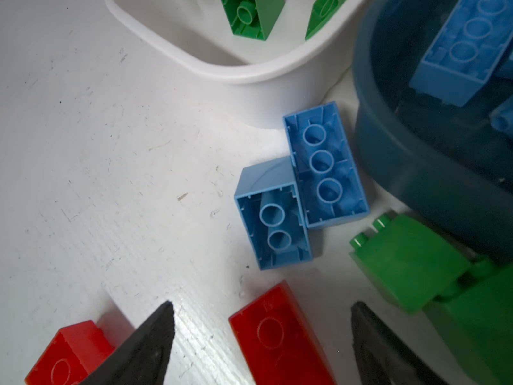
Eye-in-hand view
(1) If the blue lego located at <464, 54> were dragged vertically to the bottom of the photo, would the bottom-right quarter contain it?
Solution: yes
(2) If the blue lego located at <464, 54> were spun around to face directly toward the green lego located at <252, 15>, which side of the picture would it be facing, right or left?
Solution: left
